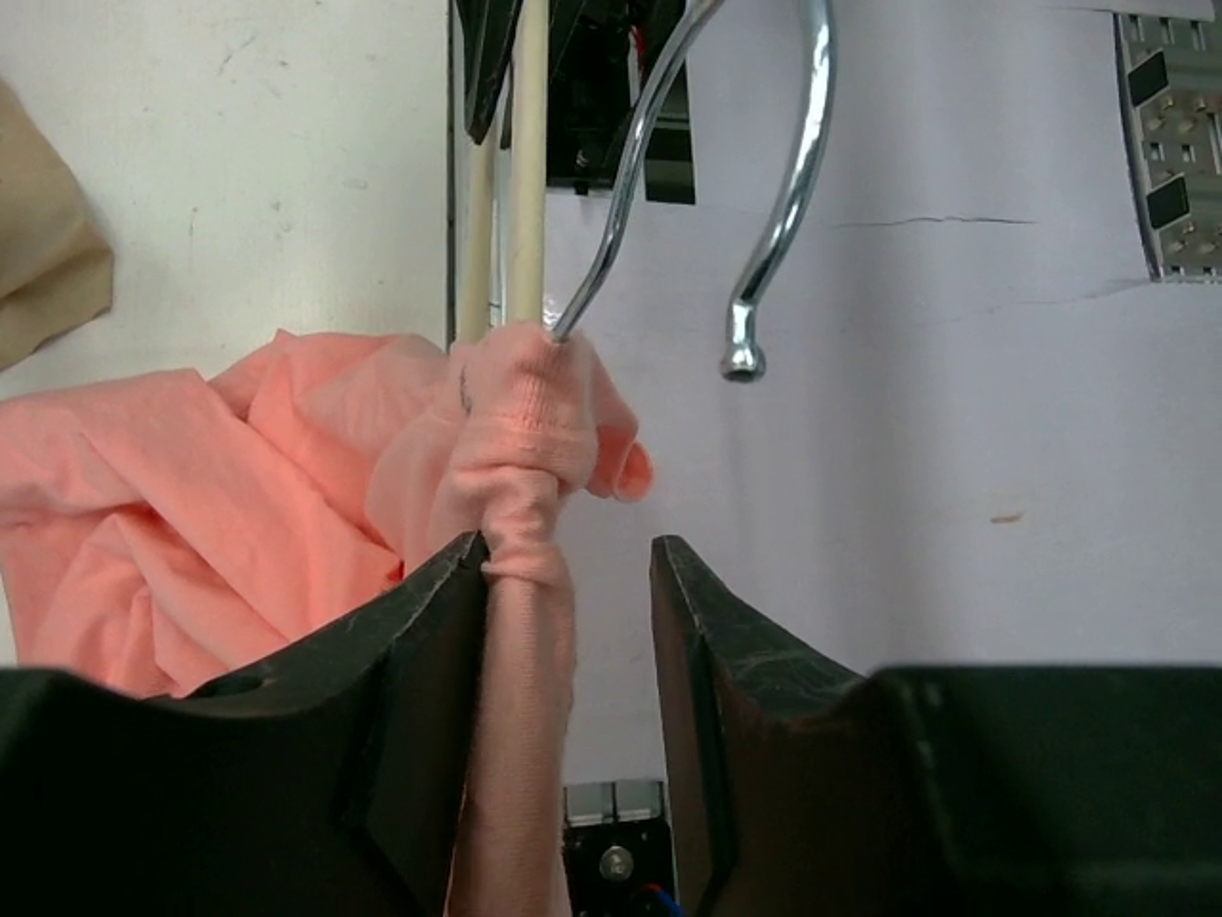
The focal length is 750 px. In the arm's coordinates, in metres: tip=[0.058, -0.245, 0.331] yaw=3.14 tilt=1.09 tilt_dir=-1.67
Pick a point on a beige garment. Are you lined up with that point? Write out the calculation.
Beige garment: at (58, 266)
Where the gripper would land if lowered vertically: (496, 594)
Error right in the image ≈ -0.256 m
Error up in the image ≈ 0.184 m
Image right, in the arm's axes = (cos(yaw), sin(yaw)) = (cos(3.14), sin(3.14)) = (-1.000, 0.002)
Image up, in the arm's axes = (-sin(yaw), cos(yaw)) = (-0.002, -1.000)
Move = error right × image right + error up × image up = -0.256 × (-1.000, 0.002) + 0.184 × (-0.002, -1.000) = (0.256, -0.185) m
New position = tip + move = (0.058, -0.245) + (0.256, -0.185) = (0.314, -0.430) m
Length of the move = √(0.256² + (-0.185)²) = 0.316 m
Lined up (within 0.02 m)? 0.316 ≥ 0.02, so no
